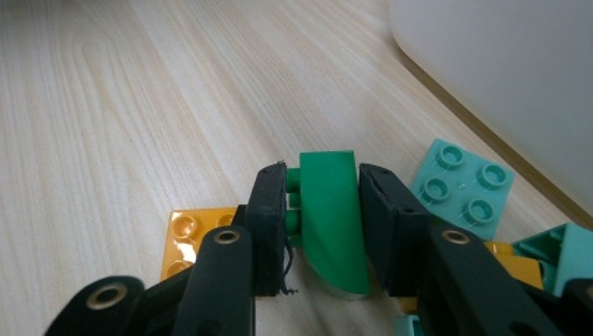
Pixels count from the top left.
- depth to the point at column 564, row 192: 11.7 centimetres
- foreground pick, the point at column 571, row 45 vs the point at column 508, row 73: The point at column 571, row 45
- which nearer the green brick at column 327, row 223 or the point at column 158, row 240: The green brick at column 327, row 223
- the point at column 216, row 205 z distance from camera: 13.4 centimetres
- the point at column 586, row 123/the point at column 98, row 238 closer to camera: The point at column 586, row 123
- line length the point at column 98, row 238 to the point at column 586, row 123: 18.7 centimetres
